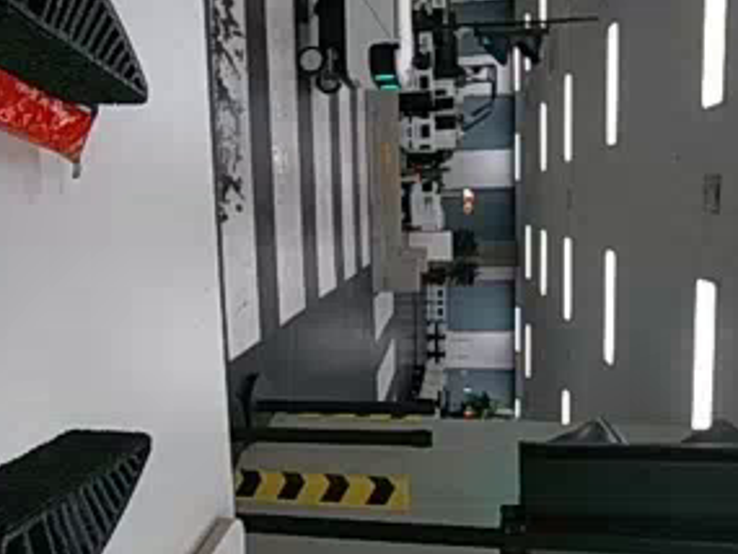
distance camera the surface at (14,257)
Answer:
About 32.5 cm.
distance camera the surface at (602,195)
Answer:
About 656.8 cm.
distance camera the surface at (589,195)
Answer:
About 724.0 cm.
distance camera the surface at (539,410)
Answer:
About 1076.8 cm.
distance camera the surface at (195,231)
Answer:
About 55.3 cm.
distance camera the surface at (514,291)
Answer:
About 1303.5 cm.
